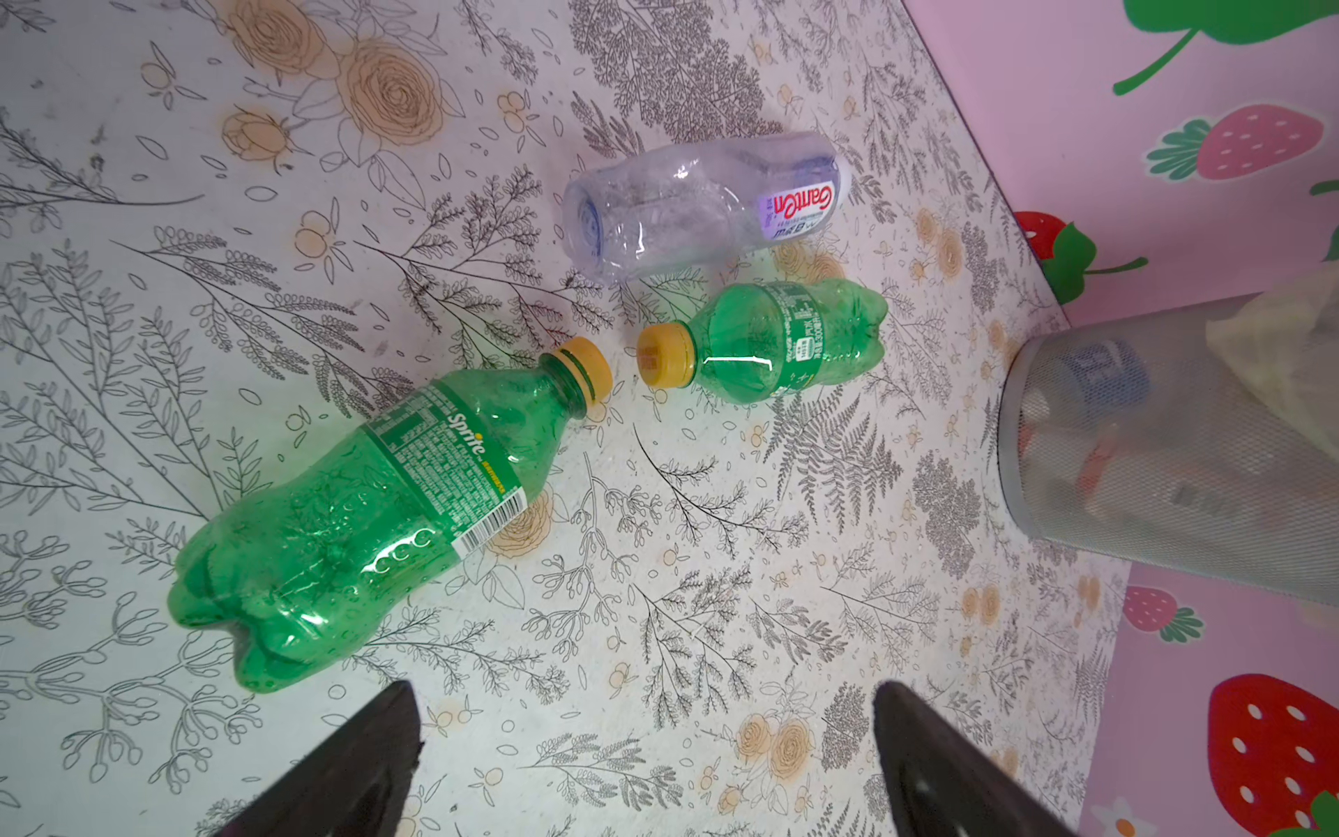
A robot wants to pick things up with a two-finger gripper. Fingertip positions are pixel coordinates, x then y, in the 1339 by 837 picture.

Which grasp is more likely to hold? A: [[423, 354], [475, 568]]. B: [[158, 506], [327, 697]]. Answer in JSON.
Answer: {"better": "A", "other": "off_balance"}

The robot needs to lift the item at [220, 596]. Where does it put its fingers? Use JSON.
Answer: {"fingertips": [[377, 376], [502, 549]]}

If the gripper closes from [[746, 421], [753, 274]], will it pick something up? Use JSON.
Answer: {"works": true}

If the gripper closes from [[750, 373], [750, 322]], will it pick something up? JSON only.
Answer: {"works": false, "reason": "too_narrow"}

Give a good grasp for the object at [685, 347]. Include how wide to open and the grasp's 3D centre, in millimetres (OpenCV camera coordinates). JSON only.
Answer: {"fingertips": [[757, 269], [776, 412]], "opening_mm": 78, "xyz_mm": [68, -53, 274]}

